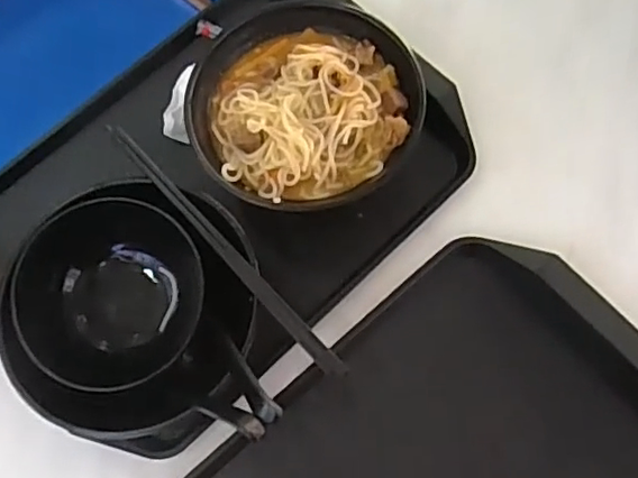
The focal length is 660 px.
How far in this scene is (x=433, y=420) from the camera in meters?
0.514

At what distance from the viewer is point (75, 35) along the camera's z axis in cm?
99.8

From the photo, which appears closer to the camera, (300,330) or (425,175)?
(300,330)

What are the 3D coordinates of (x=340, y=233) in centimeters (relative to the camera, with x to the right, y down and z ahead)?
(1.9, -0.4, 57.1)

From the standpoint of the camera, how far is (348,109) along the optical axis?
0.536 m

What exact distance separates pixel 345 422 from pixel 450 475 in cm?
9.0

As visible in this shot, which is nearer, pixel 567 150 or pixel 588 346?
pixel 588 346

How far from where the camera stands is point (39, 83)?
38.89 inches

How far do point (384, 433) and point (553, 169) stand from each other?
273 mm

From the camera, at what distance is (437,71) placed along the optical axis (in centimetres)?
58.9

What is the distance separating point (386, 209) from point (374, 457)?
8.11 inches

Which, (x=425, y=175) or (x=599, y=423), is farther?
(x=425, y=175)

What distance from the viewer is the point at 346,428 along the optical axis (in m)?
0.517

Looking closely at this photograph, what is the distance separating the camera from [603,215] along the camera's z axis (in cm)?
56.9

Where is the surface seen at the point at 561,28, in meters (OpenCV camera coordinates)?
(0.228, -0.198, 0.619)

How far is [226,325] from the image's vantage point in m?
0.483

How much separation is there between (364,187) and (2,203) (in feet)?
1.066

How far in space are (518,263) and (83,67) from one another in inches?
29.26

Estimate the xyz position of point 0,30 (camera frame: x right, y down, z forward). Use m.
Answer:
(-0.484, -0.317, 1.000)

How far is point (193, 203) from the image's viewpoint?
502 mm

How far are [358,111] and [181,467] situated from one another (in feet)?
1.026
